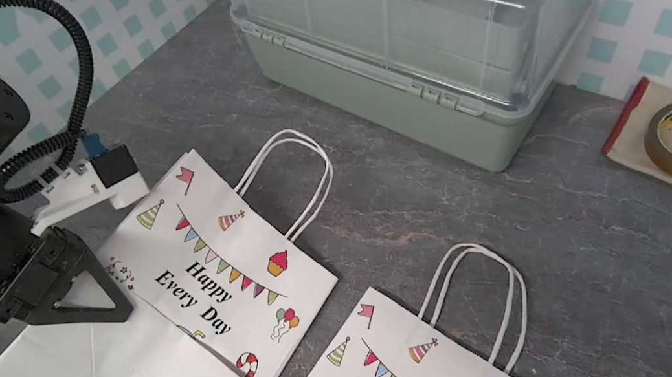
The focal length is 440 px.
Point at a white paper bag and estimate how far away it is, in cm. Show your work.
Pixel: (195, 251)
Edges: (166, 174), (327, 296)
Apparent span = sqrt((327 - 166)**2 + (296 - 174)**2) = 202 px
Real span ~ 20.2 cm
Depth = focal length * real span / apparent span = 440 * 20.2 / 202 = 44.0 cm
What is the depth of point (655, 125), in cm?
49.8
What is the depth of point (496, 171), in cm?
51.9
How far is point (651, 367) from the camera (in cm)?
38.4
